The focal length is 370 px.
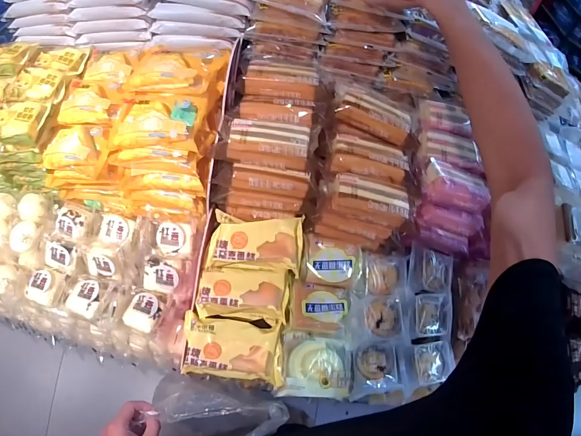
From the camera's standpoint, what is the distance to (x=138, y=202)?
57.8 cm

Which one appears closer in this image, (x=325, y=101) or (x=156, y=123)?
(x=156, y=123)

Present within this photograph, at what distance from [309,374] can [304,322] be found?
0.074m

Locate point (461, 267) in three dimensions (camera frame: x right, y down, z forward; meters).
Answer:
(0.323, 0.086, 0.628)

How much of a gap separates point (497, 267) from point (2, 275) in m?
0.708

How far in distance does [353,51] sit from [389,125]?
0.473ft

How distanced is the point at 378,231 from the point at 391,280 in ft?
0.297

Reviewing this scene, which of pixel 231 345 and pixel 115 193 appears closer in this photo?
pixel 231 345

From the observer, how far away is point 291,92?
546 mm

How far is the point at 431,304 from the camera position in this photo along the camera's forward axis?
1.850 ft

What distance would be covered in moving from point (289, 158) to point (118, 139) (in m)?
0.242

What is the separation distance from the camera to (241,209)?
0.578 meters

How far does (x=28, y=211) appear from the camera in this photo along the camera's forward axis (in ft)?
1.789

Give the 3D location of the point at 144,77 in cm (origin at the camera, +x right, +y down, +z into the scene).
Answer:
(-21.1, -21.6, 49.1)

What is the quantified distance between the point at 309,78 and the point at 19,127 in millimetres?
454

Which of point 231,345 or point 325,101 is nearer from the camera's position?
point 231,345

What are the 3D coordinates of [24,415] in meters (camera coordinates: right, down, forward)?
(-1.210, 0.940, 1.196)

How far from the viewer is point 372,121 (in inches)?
20.82

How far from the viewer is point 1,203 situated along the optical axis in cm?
55.8

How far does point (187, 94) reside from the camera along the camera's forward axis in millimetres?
499

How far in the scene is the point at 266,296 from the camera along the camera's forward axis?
1.713ft
